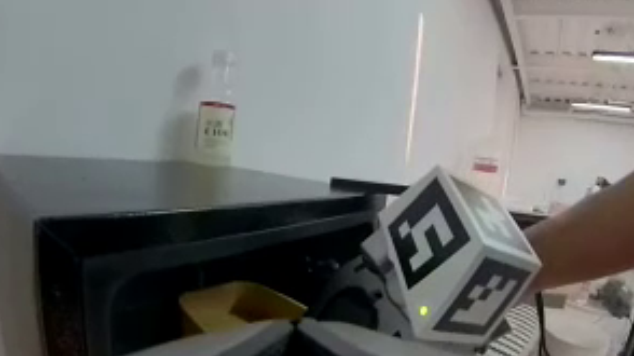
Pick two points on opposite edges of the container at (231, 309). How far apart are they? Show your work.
Real size ≈ 11.9 cm
Opposite edges: (183, 314), (287, 296)
Size in the image = √((287 - 183)² + (314 - 296)²) = 106 px
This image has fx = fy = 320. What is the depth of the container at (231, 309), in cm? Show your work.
Depth = focal length × real size / size in the image = 320 × 11.9 / 106 = 35.9 cm
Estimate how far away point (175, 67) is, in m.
0.533
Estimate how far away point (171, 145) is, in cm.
54.8
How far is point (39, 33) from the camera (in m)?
0.363
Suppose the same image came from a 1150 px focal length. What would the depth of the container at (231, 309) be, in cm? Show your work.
Depth = focal length × real size / size in the image = 1150 × 11.9 / 106 = 129.1 cm
